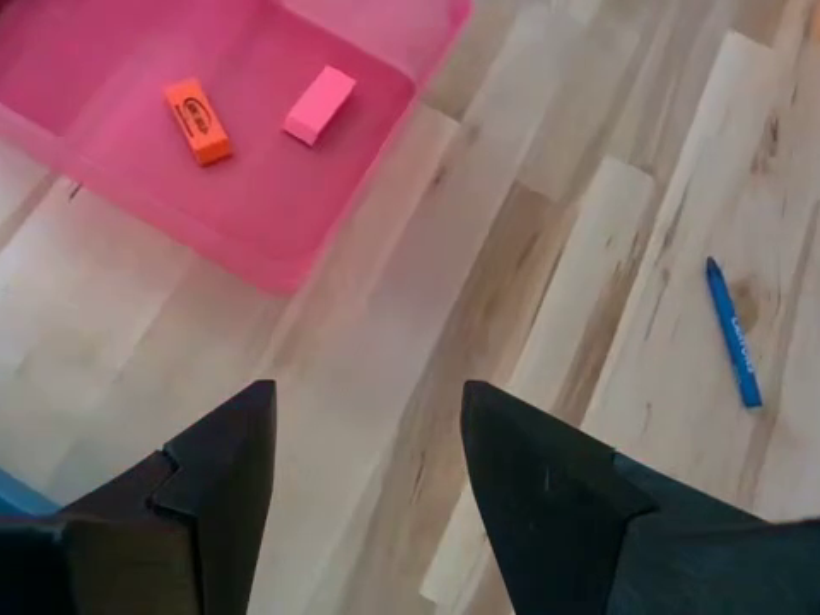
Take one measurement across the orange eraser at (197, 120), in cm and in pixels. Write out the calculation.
Real size ~ 5.2 cm
Edge pixels: (179, 83), (218, 161)
Size in the image = sqrt((218 - 179)**2 + (161 - 83)**2) = 87 px
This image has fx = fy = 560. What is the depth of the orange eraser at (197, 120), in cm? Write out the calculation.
Distance = focal length * real size / size in the image = 560 * 5.2 / 87 = 33.5 cm
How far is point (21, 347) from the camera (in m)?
0.277
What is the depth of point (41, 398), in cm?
27.1
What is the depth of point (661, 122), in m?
0.357
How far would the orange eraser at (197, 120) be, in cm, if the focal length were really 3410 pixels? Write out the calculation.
Distance = focal length * real size / size in the image = 3410 * 5.2 / 87 = 203.8 cm
